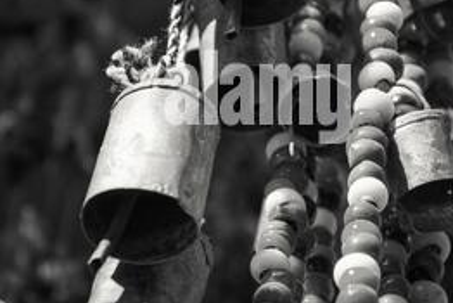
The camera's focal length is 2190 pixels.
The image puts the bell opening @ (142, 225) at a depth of 92.7 cm.
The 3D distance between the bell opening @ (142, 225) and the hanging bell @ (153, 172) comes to 3.0 cm.
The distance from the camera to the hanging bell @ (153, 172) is 90.9 cm.
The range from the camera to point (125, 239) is 92.0 cm.
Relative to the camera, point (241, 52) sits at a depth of 101.1 cm.
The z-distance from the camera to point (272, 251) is 98.0 cm.
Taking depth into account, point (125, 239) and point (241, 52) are 13.1 cm apart.
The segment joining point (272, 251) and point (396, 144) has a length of 7.4 cm.
